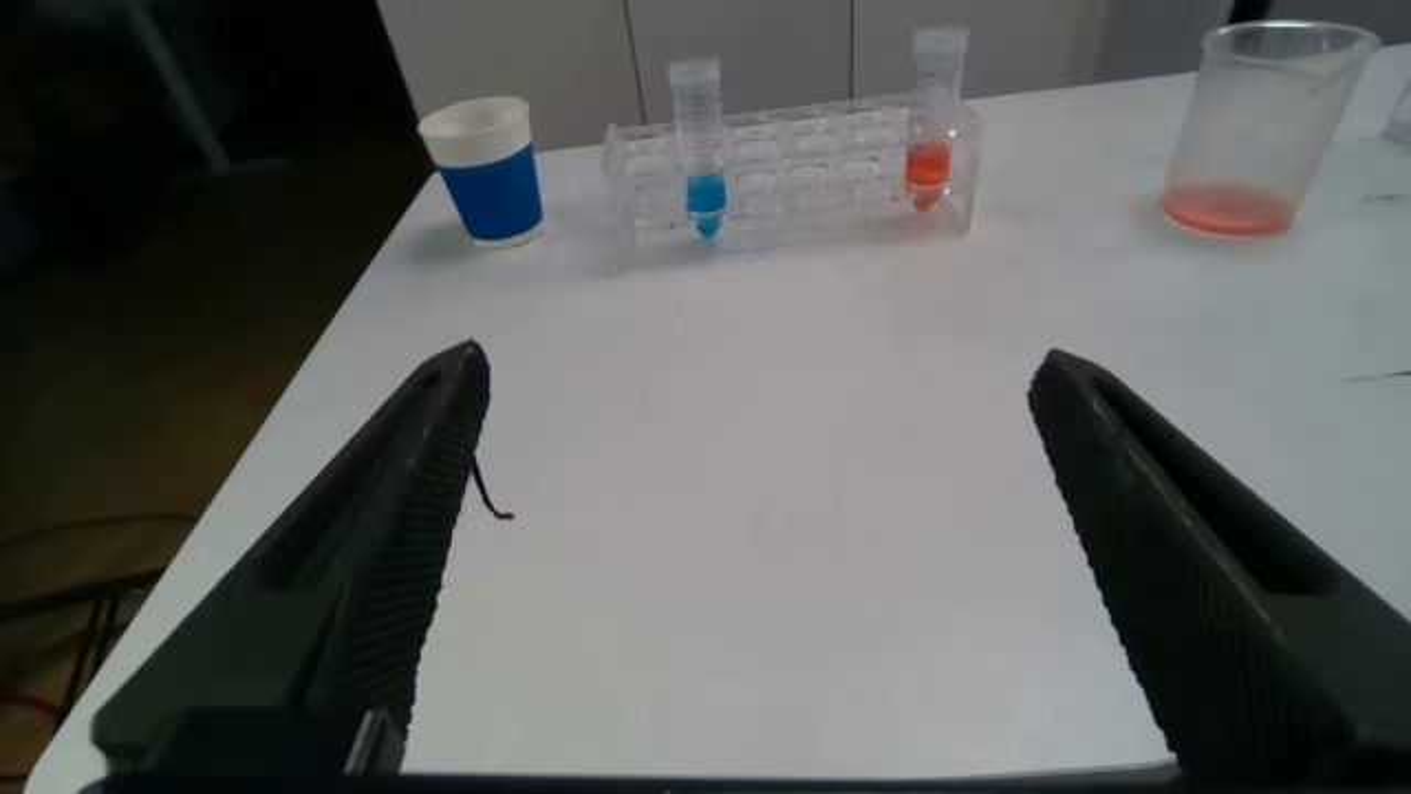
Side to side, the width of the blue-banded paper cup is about 6.4 cm.
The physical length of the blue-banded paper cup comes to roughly 10.9 cm.
